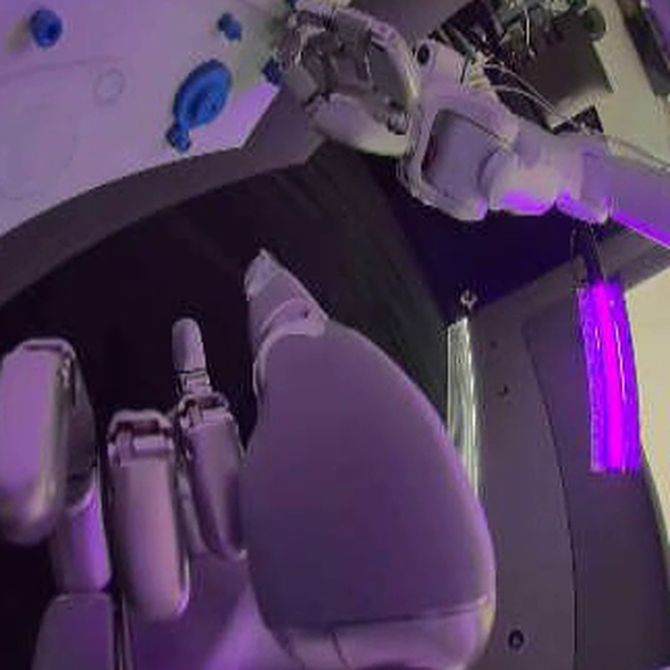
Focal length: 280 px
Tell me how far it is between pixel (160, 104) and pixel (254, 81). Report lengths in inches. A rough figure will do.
5 in

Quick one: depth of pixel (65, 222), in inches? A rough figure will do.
7 in

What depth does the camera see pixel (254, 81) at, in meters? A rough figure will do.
0.27 m

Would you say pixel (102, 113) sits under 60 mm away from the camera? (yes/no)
no

